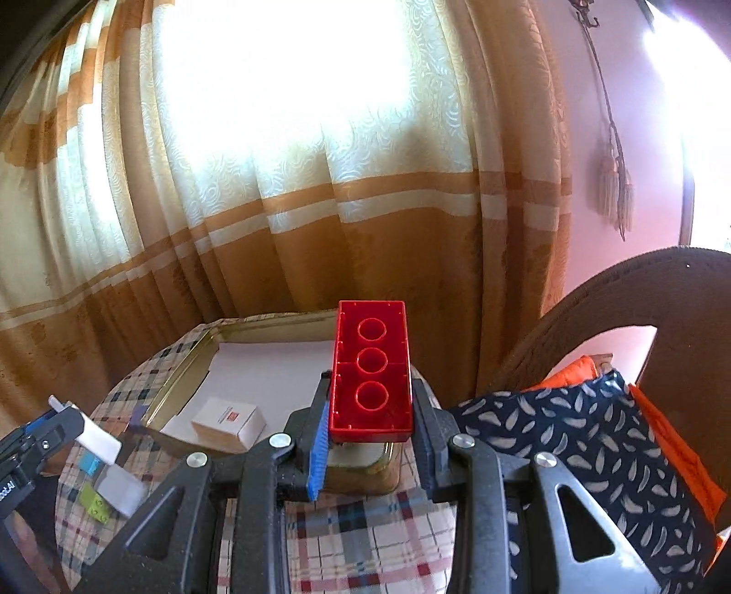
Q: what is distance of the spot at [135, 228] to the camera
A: around 55.7cm
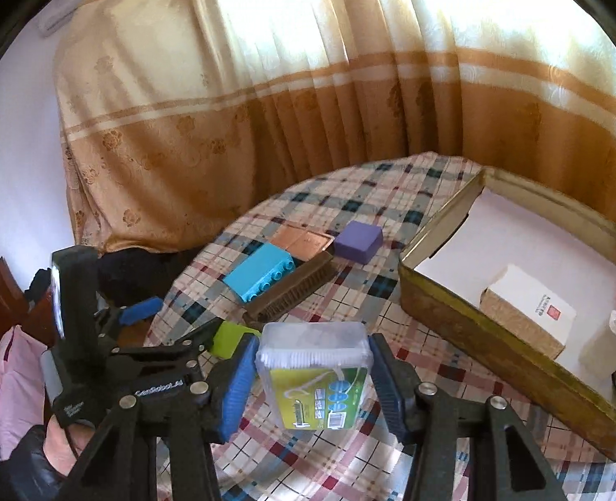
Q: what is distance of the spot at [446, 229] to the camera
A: around 22.3cm
